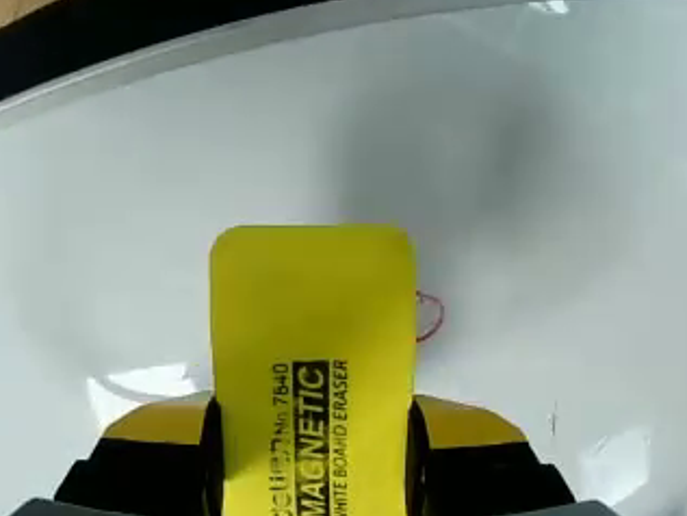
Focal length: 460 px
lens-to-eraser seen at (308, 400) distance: 0.097 metres
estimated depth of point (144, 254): 0.201 metres
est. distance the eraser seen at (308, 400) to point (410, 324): 0.028 metres
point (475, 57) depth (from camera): 0.209 metres
